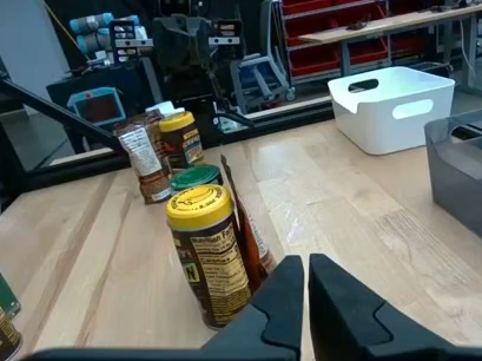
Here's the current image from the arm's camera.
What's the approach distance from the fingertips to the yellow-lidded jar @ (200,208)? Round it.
6 inches
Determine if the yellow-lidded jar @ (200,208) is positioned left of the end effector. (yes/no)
yes
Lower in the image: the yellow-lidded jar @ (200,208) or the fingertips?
the fingertips
